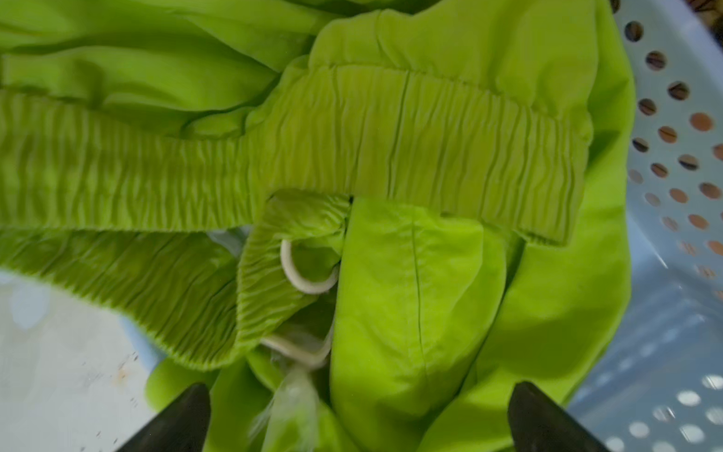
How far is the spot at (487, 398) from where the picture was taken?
Approximately 16.9 cm.
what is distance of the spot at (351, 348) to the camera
Approximately 17.4 cm.
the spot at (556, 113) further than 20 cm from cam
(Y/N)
N.
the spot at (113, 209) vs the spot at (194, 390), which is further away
The spot at (113, 209).
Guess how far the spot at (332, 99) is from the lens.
Approximately 12.5 cm.
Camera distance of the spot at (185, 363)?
Approximately 14.0 cm.
